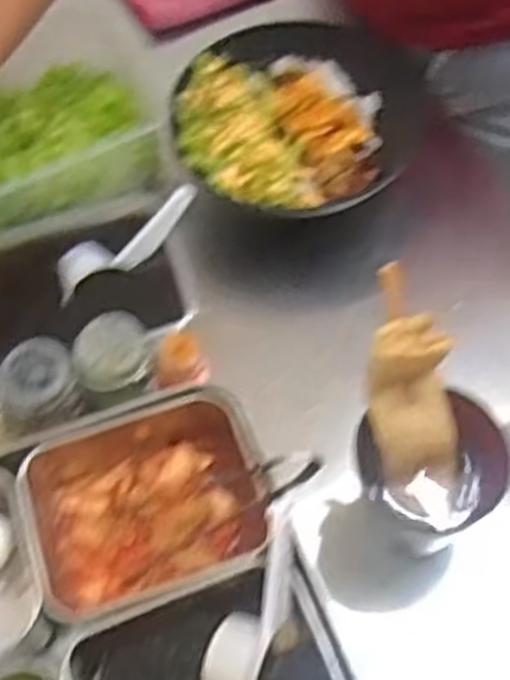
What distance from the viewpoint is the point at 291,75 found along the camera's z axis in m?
0.67

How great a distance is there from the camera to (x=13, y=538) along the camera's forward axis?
531 millimetres

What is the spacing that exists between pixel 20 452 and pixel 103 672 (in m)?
0.13

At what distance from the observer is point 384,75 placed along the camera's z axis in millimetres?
741

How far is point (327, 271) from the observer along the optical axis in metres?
0.70

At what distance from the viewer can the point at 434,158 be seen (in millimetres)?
774

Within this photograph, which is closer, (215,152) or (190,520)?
(190,520)

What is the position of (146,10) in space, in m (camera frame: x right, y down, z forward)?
(-0.099, -0.302, 0.775)

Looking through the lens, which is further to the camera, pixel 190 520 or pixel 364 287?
pixel 364 287

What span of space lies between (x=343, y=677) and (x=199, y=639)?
3.64 inches

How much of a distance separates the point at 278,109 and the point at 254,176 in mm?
78

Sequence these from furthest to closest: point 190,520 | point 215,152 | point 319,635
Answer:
point 215,152 > point 190,520 > point 319,635

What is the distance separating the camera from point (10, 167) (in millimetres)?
642

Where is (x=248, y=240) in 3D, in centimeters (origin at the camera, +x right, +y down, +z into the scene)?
(-0.6, -8.1, 69.4)

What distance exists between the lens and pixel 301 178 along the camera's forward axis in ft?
2.00

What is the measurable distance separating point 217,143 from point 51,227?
13.4 cm

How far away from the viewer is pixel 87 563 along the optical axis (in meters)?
0.54

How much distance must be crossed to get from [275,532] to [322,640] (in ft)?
0.20

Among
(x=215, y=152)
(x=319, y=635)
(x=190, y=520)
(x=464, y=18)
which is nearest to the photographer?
(x=319, y=635)

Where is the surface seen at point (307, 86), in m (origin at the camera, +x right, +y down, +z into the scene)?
(0.040, -0.194, 0.653)

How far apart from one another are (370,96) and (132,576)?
384 millimetres

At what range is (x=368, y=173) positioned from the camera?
0.62m
